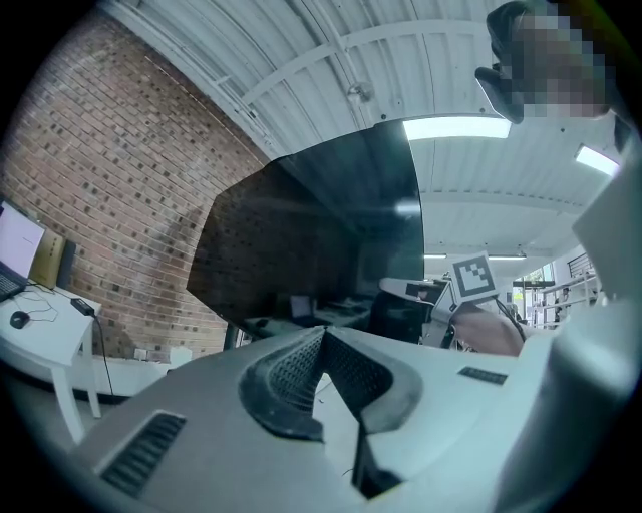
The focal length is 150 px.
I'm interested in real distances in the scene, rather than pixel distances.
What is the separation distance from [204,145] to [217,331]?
159.1cm

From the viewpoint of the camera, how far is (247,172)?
132.3cm

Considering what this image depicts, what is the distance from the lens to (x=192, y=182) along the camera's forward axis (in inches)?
35.11

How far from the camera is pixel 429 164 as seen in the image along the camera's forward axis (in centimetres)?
146.8

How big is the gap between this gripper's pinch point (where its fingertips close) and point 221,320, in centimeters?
144.7

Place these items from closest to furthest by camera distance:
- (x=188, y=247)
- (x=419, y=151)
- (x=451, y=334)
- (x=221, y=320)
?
1. (x=451, y=334)
2. (x=188, y=247)
3. (x=221, y=320)
4. (x=419, y=151)

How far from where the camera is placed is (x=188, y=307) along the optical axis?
0.896 m

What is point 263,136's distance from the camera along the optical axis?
1.233 meters

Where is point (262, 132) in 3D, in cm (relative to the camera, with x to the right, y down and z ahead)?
(-56.9, -119.5, 120.1)

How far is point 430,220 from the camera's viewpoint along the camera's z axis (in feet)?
8.048

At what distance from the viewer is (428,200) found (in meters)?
1.854

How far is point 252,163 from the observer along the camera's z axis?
1361mm

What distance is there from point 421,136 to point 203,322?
2.373 meters

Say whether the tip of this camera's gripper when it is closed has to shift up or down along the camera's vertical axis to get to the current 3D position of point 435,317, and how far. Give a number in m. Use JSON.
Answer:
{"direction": "down", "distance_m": 0.042}

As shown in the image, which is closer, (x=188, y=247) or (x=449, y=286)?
(x=449, y=286)

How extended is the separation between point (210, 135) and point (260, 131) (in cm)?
47.8

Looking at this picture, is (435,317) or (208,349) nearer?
(435,317)

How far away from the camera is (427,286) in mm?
211

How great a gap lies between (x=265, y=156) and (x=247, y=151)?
24.7cm

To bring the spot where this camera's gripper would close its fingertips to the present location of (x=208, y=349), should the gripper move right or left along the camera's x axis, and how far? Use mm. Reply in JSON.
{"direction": "left", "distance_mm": 964}

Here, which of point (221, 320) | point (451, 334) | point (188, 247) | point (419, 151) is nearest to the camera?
point (451, 334)

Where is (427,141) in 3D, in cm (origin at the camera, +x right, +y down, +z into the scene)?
(117.5, -122.4, 121.2)

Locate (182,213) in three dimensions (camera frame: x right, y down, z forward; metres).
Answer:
(-1.009, -0.291, 0.859)

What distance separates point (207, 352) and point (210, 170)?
1541mm

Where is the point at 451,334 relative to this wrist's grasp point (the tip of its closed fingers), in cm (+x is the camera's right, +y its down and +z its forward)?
(20.1, 7.5, 6.7)

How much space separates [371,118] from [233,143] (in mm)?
1391
